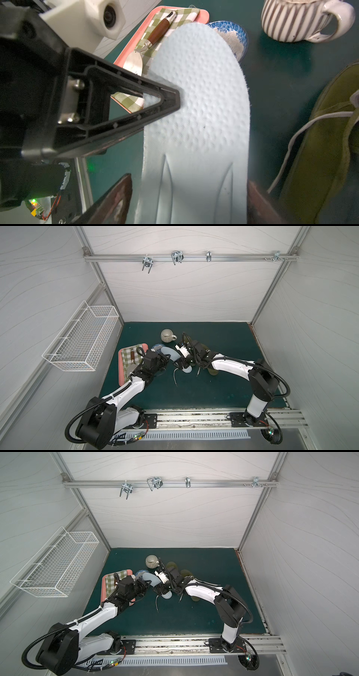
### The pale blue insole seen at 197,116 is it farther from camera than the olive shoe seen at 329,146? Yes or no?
no

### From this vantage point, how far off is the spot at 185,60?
10.5 centimetres

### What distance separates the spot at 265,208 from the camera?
6.8 centimetres

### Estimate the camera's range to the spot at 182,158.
9.2 centimetres

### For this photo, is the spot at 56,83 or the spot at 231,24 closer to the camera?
the spot at 56,83

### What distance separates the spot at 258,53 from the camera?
25.6 centimetres

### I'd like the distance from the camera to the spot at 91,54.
8.0 centimetres

